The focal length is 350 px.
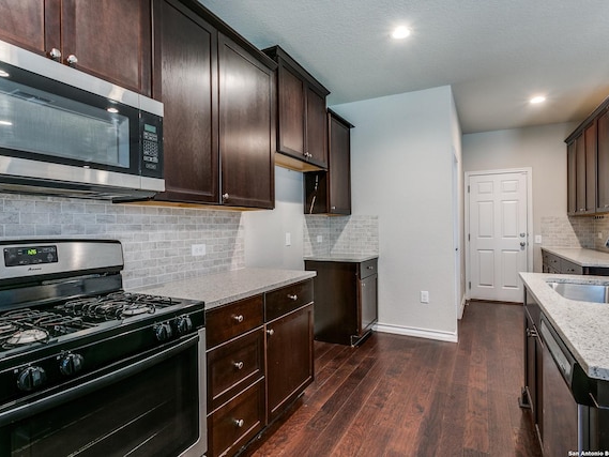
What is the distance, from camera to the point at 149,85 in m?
1.63

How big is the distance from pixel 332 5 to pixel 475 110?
283 centimetres

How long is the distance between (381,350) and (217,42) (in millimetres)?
2866

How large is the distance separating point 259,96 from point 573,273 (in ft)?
10.8

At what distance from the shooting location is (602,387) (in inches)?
31.2

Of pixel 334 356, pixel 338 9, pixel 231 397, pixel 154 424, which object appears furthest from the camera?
pixel 334 356

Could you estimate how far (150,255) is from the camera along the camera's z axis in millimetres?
1981

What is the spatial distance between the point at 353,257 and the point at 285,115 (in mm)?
1668

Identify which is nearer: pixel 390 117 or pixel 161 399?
pixel 161 399

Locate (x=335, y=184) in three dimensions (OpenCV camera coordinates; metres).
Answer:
(0.33, -0.47, 3.65)

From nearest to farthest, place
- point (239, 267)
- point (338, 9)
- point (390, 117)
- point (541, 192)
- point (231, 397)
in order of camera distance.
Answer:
1. point (231, 397)
2. point (338, 9)
3. point (239, 267)
4. point (390, 117)
5. point (541, 192)

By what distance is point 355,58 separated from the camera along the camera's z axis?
2.89 m

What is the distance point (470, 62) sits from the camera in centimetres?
294

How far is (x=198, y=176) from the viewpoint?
189 centimetres

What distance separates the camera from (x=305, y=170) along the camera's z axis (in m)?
3.51

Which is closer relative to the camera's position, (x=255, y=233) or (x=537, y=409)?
(x=537, y=409)

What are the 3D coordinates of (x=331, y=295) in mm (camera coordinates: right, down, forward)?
(277, 688, 3511)

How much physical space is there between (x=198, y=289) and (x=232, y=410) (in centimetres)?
63

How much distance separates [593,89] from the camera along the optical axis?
3.51m

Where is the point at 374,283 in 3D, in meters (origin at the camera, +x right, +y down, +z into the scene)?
(0.77, 0.60, 3.78)

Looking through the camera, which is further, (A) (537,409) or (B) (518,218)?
(B) (518,218)

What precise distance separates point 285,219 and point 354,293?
39.3 inches

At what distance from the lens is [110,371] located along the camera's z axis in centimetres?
115
